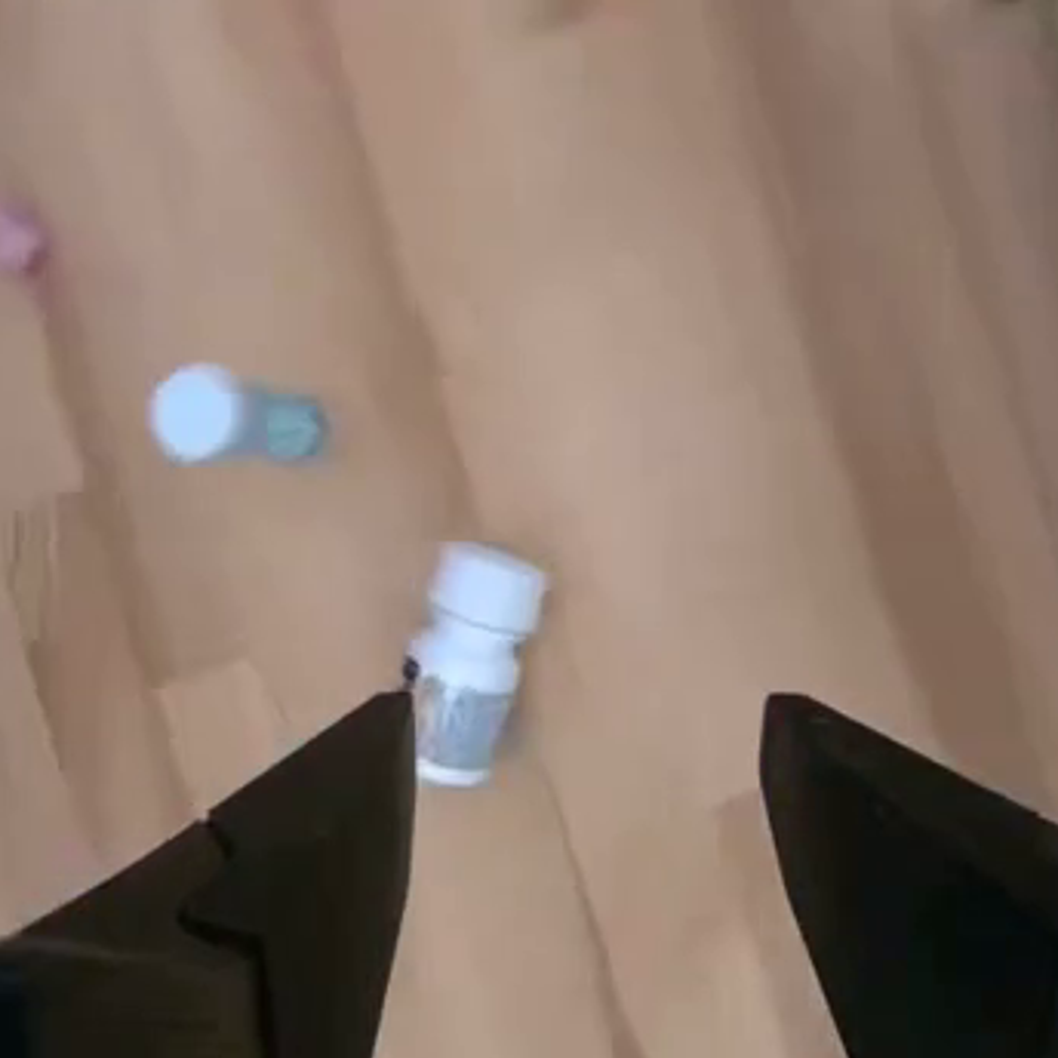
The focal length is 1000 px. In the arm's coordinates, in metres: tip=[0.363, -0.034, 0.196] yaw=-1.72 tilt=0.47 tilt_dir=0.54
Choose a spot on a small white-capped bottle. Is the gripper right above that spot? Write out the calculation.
Small white-capped bottle: pixel (490, 588)
Spot straight below the gripper: (741, 623)
Gap right in the picture ≈ -0.067 m
Gap up in the picture ≈ 0.010 m
Picture right, in the arm's axes = (cos(yaw), sin(yaw)) = (cos(-1.72), sin(-1.72)) = (-0.149, -0.989)
Picture up, in the arm's axes = (-sin(yaw), cos(yaw)) = (0.989, -0.149)
Move = gap right × picture right + gap up × picture up = -0.067 × (-0.149, -0.989) + 0.010 × (0.989, -0.149) = (0.020, 0.065) m
Goal = tip + move = (0.363, -0.034) + (0.020, 0.065) = (0.383, 0.031) m
Length of the move = √(0.020² + 0.065²) = 0.068 m
Lined up (within 0.02 m)? 0.068 ≥ 0.02, so no
